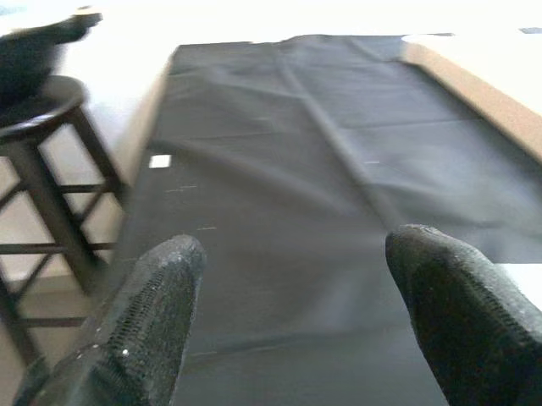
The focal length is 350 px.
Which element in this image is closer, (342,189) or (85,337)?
(85,337)

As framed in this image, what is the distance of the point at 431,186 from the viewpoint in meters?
0.317

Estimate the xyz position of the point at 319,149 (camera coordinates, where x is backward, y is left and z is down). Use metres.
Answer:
(-0.380, -0.052, -0.057)

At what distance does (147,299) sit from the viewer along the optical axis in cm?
6.7

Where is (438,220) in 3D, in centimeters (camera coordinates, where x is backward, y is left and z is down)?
(-28.4, -13.7, 1.6)

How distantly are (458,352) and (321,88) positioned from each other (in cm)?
49.6

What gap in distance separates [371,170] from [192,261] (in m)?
0.285

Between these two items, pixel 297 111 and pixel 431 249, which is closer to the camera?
pixel 431 249

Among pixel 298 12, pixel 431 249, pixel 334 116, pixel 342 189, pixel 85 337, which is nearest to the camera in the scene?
pixel 85 337

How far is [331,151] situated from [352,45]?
1.507 ft

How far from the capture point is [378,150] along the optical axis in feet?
1.230

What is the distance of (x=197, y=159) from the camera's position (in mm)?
370

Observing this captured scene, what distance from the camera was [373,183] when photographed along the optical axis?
32.7 centimetres

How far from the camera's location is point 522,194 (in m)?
0.307

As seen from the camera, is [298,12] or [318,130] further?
[298,12]

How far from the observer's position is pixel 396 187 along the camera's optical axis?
320mm

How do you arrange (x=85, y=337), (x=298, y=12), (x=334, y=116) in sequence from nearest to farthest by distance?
(x=85, y=337) < (x=334, y=116) < (x=298, y=12)

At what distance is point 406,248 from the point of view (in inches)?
3.46

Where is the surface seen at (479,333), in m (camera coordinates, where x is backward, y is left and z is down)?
(-0.064, -0.039, 0.025)

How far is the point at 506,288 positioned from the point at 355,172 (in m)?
0.285

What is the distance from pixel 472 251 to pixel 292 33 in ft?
2.613

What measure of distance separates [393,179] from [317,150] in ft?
0.292

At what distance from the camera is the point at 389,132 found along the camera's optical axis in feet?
1.341
